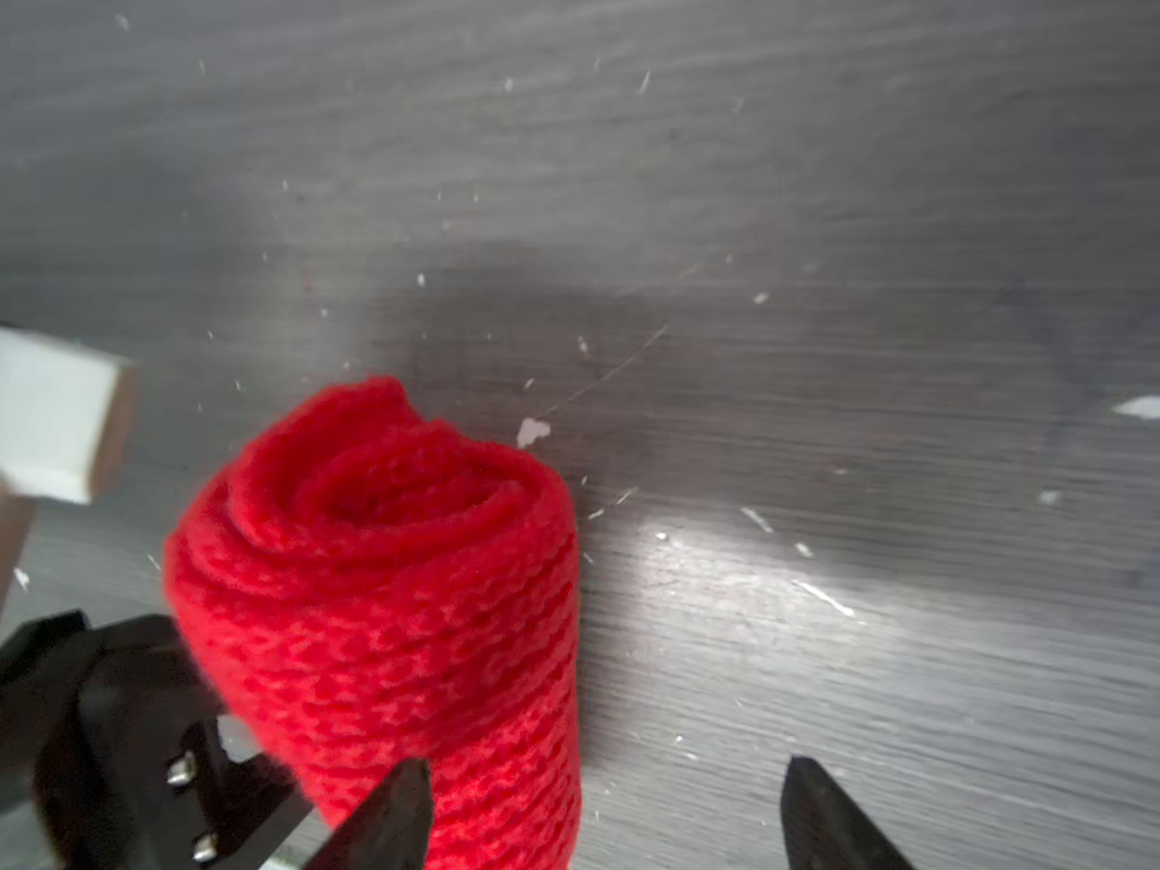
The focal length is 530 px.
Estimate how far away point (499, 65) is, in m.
0.124
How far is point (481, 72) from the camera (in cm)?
12.6
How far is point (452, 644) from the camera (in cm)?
9.5
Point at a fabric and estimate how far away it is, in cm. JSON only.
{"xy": [372, 569], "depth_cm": 9.5}
